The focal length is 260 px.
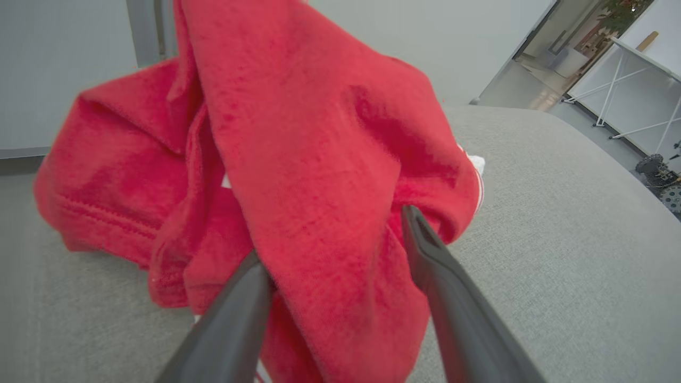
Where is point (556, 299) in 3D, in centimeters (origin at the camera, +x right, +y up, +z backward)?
(17.7, -7.3, -20.6)

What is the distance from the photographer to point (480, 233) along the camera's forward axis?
0.229 metres

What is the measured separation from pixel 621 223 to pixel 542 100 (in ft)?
8.848

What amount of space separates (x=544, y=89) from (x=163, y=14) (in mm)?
3493

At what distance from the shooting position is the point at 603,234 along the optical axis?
0.294 metres

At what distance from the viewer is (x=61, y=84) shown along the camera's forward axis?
0.396 m

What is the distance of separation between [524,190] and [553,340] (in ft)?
0.598

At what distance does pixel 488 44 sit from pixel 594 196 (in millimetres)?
635

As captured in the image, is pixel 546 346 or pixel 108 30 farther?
pixel 108 30

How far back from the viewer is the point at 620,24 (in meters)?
2.442

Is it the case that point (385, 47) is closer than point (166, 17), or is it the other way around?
point (166, 17)

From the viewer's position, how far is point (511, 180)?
1.010ft

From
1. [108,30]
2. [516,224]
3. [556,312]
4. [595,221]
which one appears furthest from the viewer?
[108,30]

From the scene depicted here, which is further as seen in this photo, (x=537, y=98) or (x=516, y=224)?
(x=537, y=98)

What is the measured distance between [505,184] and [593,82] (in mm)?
3239

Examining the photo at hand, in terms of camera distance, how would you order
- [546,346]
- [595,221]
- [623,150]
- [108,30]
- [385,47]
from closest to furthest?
[546,346], [595,221], [108,30], [385,47], [623,150]

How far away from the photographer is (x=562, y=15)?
2824 millimetres

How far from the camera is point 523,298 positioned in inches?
7.70

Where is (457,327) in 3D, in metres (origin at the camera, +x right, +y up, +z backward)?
(0.028, -0.028, -0.062)

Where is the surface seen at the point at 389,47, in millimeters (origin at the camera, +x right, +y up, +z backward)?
(117, 402, -631)

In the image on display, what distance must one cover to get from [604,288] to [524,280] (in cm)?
10.5

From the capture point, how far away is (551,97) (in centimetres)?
252.1

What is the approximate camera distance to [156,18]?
39.8cm
